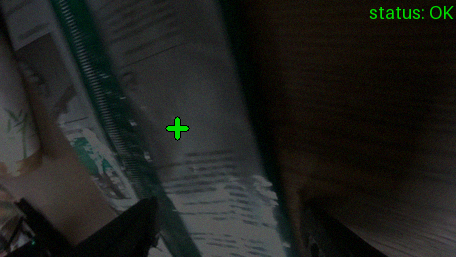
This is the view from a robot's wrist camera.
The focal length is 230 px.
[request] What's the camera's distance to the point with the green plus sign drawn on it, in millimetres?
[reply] I'd estimate 106 millimetres.
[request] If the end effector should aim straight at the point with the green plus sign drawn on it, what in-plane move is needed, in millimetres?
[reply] Slide 22 millimetres to the left and 26 millimetres up.
